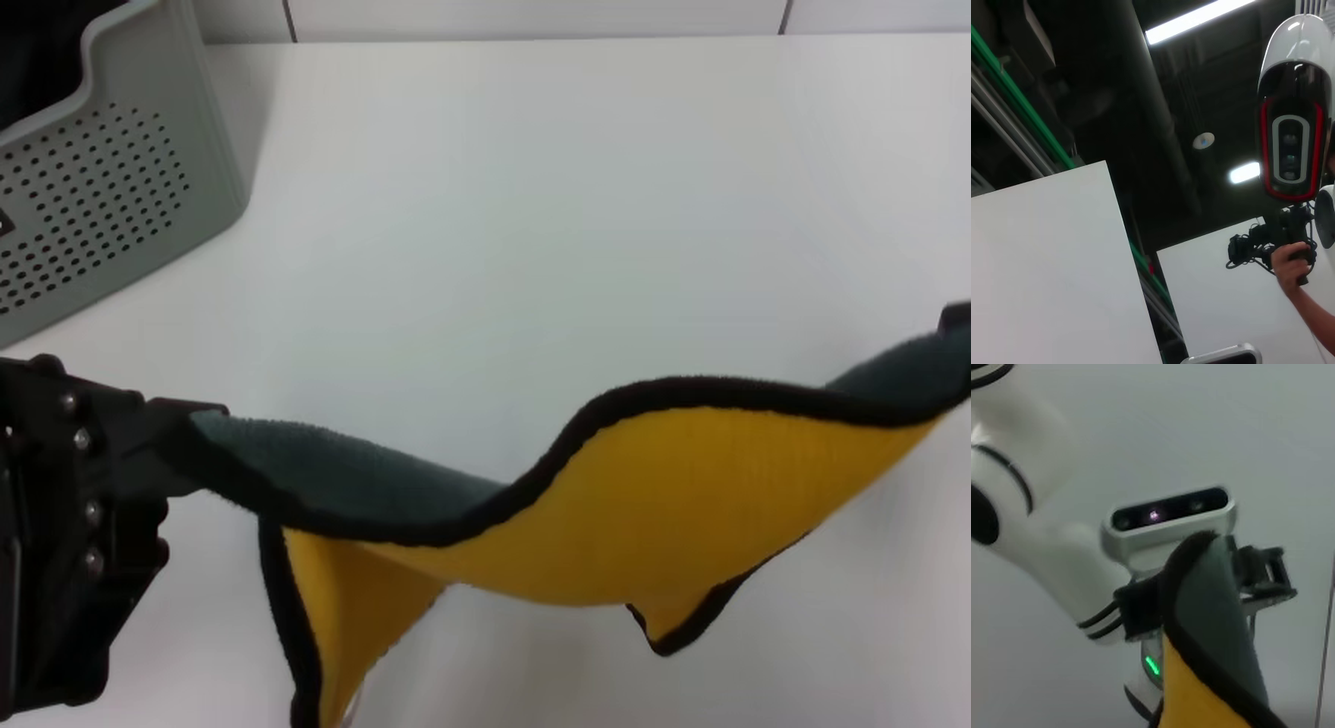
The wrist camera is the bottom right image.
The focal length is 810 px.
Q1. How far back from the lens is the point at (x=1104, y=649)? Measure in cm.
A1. Maybe 86.5 centimeters.

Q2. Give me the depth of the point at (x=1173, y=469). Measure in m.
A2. Approximately 0.807 meters.

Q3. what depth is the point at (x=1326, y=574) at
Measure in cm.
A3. Its depth is about 84.8 centimeters.

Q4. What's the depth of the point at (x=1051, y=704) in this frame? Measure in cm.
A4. Approximately 88.7 centimeters.

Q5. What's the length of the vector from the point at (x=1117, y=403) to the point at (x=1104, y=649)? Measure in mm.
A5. I get 260 millimeters.

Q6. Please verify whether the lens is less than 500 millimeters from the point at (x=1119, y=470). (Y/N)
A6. N

